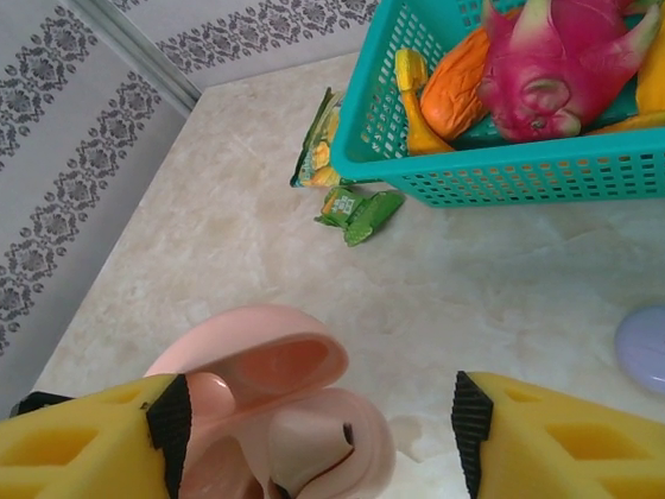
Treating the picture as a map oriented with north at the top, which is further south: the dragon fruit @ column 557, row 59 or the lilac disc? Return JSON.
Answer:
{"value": "the lilac disc"}
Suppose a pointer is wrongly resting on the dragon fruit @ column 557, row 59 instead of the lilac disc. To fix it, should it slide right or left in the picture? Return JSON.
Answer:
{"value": "right"}
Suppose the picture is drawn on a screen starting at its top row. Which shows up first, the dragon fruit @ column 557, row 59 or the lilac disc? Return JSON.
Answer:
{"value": "the dragon fruit"}
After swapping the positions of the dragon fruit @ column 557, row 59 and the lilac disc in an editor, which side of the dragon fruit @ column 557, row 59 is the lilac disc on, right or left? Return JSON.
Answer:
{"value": "left"}
